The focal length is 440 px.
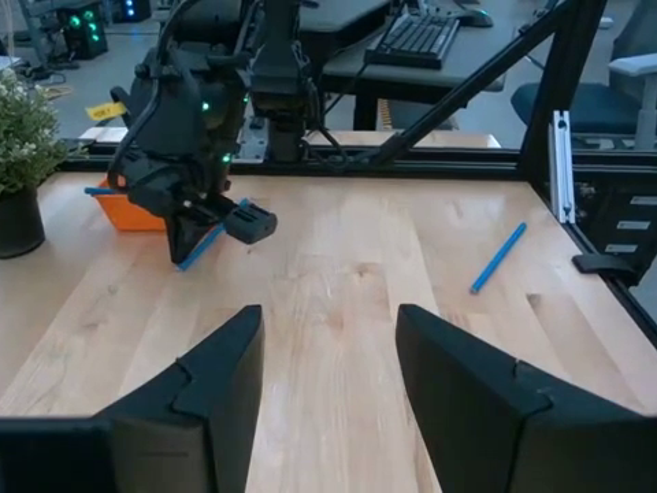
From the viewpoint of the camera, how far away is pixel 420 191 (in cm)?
64.6

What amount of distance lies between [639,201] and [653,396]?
1.339 feet

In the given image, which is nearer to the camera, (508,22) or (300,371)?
(300,371)

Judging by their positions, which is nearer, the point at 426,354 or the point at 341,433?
the point at 426,354

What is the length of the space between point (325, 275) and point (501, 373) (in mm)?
413

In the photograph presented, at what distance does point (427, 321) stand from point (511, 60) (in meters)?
0.590

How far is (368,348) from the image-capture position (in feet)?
1.325

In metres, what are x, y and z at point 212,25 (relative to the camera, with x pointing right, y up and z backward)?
(-0.100, 0.191, -0.375)

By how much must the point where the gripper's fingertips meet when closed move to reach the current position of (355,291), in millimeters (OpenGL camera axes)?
(25, -26, -357)

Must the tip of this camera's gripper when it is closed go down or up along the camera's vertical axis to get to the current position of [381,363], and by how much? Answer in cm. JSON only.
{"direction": "down", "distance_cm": 8.2}

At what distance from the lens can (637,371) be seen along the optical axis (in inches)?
15.56

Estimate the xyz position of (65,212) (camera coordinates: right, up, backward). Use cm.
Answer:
(-35.6, 4.5, -56.9)

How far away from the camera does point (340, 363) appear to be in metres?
0.388

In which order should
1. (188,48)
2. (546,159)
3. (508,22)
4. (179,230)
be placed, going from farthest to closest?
(508,22)
(546,159)
(179,230)
(188,48)

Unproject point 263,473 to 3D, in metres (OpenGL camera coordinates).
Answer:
(-0.046, -0.159, -0.306)

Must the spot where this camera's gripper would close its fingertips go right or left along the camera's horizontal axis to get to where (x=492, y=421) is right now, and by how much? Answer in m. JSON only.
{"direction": "right", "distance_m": 0.023}

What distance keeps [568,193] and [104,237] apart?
59.4 cm

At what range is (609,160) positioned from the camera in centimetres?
69.4

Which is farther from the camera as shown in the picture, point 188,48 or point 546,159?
point 546,159

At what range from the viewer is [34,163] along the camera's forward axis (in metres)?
0.426

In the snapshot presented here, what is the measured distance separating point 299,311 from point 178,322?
118mm

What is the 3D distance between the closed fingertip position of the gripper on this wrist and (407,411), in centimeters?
27.4

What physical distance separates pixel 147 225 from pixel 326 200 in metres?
0.239

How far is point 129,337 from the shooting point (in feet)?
1.314

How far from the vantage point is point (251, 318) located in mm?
96

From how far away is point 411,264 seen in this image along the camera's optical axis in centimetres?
50.5

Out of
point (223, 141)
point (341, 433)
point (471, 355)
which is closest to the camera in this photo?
point (471, 355)
